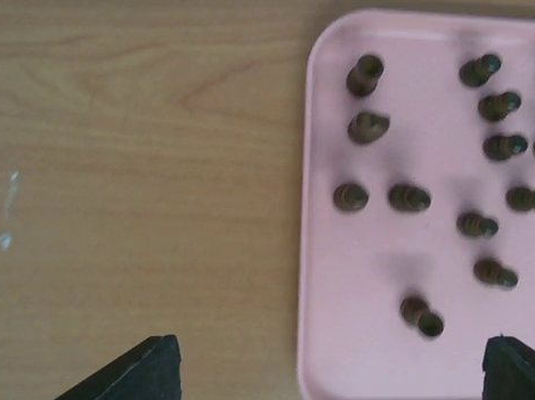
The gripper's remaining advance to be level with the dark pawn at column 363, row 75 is 6 inches.
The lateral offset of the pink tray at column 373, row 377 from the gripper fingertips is 1 inch right.
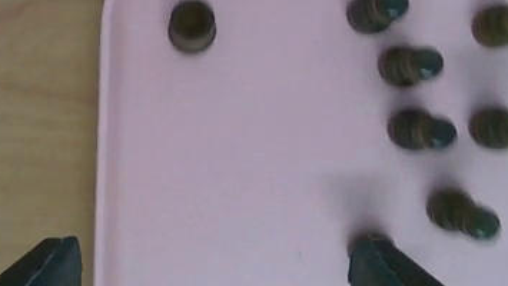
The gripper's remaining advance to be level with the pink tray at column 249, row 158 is 4 inches.
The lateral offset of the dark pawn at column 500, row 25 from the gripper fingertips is 4 inches right.
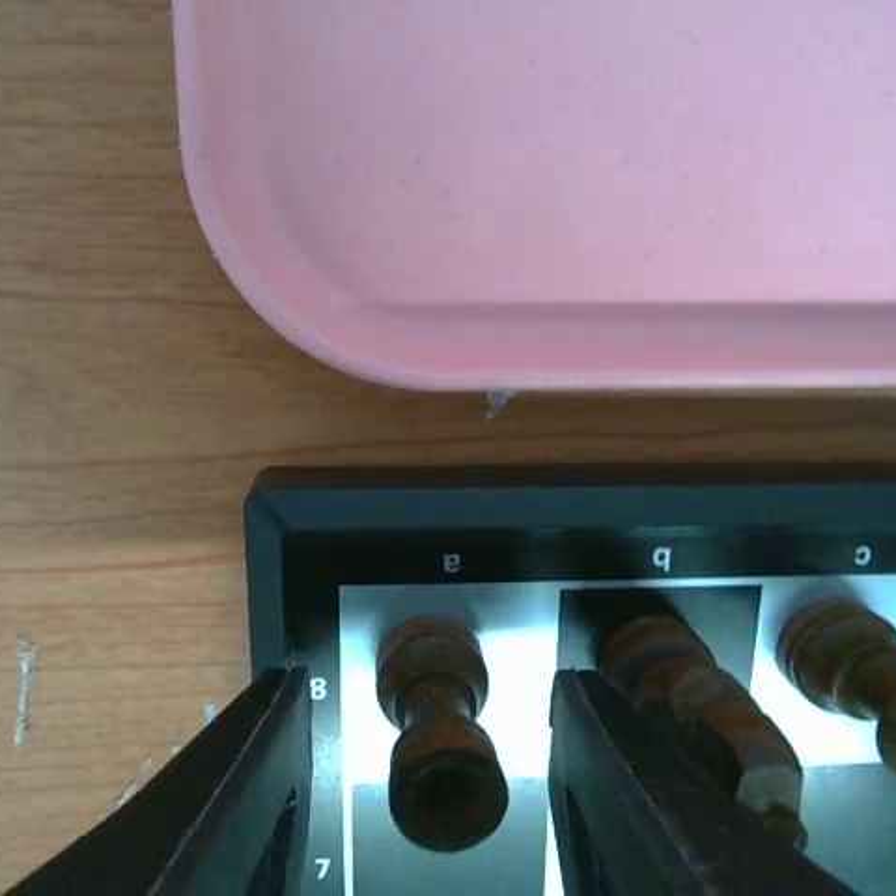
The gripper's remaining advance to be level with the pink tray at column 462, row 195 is 2 inches.
